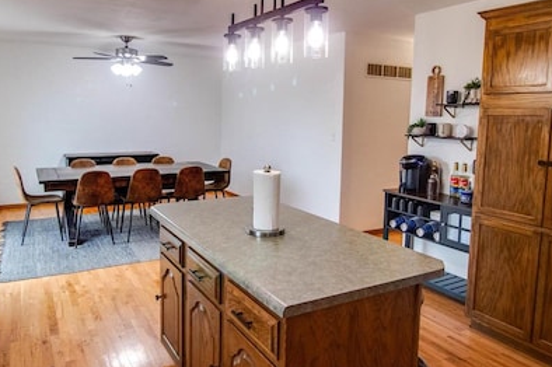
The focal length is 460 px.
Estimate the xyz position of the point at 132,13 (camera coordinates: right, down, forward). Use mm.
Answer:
(-1368, -1614, 4197)

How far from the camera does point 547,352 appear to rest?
2.87m

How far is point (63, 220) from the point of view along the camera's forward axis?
5495 millimetres

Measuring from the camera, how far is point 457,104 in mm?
3887

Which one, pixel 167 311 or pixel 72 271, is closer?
pixel 167 311

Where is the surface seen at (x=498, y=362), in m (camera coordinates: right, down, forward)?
(1.31, 1.07, 2.89)

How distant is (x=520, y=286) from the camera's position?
2.99 m

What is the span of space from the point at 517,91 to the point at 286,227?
5.71 ft

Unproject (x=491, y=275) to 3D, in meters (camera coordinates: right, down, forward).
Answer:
(1.40, 0.60, 3.16)

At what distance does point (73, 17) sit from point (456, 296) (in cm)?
433

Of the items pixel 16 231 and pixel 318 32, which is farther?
pixel 16 231

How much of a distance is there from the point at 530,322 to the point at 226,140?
5802 mm

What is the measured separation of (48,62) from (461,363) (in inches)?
250

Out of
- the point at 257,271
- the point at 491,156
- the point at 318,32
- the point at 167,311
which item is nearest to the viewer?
the point at 257,271

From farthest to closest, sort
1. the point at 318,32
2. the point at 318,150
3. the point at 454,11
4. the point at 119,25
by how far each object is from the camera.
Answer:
1. the point at 318,150
2. the point at 119,25
3. the point at 454,11
4. the point at 318,32

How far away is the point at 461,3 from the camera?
390 cm

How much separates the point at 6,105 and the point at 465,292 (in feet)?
20.3

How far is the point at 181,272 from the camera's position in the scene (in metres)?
2.26

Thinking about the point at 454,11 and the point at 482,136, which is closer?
the point at 482,136

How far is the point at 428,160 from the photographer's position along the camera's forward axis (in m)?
4.24

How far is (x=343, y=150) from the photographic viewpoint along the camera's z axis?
5.36m

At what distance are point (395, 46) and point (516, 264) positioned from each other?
3.43m

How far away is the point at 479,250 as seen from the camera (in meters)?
3.21
